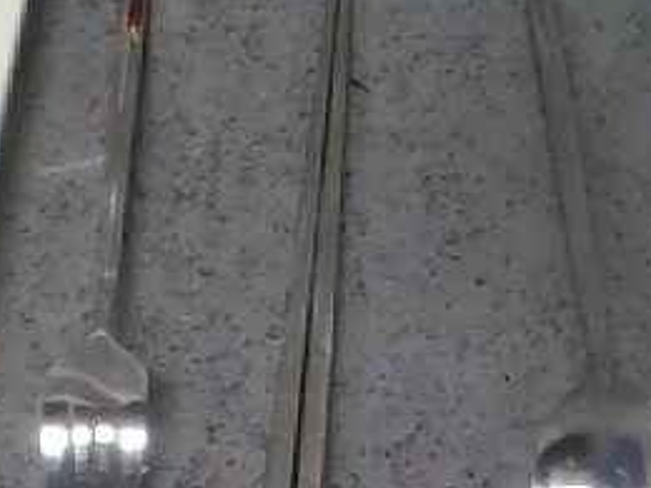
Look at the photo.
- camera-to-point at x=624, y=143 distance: 345 mm.
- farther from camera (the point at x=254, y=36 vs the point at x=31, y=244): The point at x=254, y=36.
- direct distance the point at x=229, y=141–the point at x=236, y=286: 48 mm.
